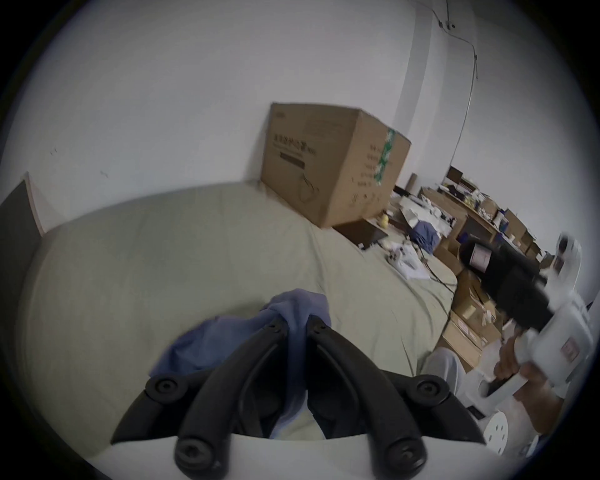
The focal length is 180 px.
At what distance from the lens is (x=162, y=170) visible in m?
0.678

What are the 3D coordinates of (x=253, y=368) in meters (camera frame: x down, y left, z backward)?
(0.051, 0.019, -0.058)

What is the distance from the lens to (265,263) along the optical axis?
1.649 ft

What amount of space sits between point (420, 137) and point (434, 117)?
54.0 cm

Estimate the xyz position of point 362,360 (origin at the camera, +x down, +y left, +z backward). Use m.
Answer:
(0.050, -0.026, -0.061)

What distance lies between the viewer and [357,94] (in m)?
1.042

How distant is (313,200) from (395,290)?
1.558 ft

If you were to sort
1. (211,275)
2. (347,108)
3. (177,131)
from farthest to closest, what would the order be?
(177,131)
(347,108)
(211,275)

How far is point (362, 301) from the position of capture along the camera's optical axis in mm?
464

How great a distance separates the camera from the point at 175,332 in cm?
27.5

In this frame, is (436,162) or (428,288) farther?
(436,162)

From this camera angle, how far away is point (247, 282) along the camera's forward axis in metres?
0.435

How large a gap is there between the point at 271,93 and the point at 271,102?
0.056 meters

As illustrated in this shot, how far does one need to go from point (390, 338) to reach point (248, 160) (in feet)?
3.555

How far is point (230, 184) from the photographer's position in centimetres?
92.1

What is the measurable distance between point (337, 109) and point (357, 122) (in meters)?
0.105

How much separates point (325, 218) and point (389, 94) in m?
1.683

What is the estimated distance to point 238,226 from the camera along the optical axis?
0.621m

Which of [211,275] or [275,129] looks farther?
[275,129]

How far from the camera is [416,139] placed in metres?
1.698

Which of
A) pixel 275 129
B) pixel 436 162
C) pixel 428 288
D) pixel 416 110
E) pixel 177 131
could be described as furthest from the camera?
pixel 436 162

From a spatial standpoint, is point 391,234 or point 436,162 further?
point 436,162

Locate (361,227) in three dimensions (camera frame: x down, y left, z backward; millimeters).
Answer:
(-62, -296, -824)
